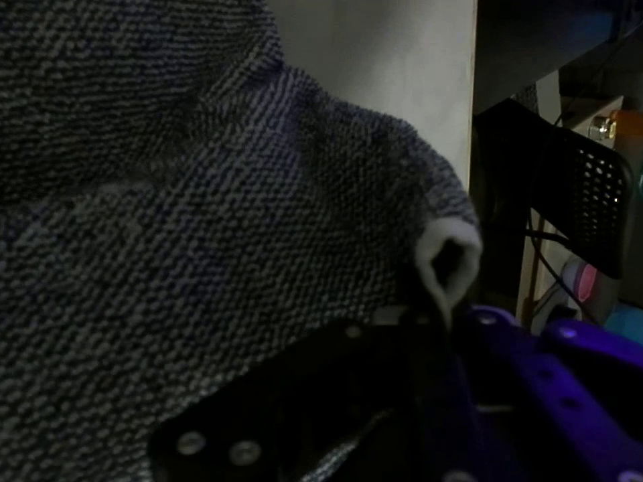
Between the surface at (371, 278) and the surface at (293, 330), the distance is 1.2 inches.
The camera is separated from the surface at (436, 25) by 13.2 inches.
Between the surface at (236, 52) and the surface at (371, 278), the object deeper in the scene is the surface at (236, 52).
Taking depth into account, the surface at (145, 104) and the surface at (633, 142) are 108.5 inches apart.
